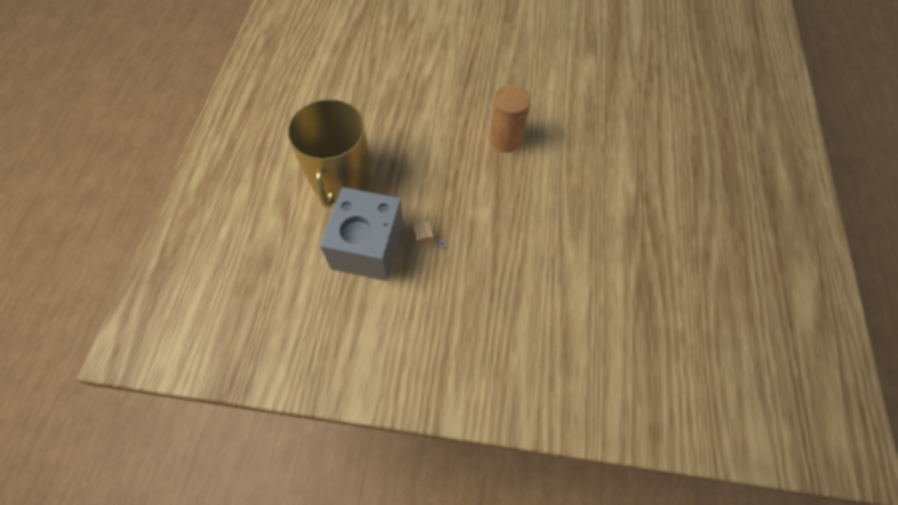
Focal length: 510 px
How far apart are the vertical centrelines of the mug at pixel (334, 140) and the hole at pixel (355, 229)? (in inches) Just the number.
5

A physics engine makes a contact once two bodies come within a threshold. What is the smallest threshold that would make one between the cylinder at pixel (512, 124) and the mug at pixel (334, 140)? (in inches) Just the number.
7

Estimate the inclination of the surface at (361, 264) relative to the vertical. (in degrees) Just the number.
0

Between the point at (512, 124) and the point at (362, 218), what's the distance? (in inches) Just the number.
10

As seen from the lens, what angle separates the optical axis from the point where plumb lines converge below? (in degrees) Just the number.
26

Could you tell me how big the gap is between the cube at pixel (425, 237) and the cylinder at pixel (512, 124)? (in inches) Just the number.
7

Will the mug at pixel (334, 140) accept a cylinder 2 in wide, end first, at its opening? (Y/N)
Y

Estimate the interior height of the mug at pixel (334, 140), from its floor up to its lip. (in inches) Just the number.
4

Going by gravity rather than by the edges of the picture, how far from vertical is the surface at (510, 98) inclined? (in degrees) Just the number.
90

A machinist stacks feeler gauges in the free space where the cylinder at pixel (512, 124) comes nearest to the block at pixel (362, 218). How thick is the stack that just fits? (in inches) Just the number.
7

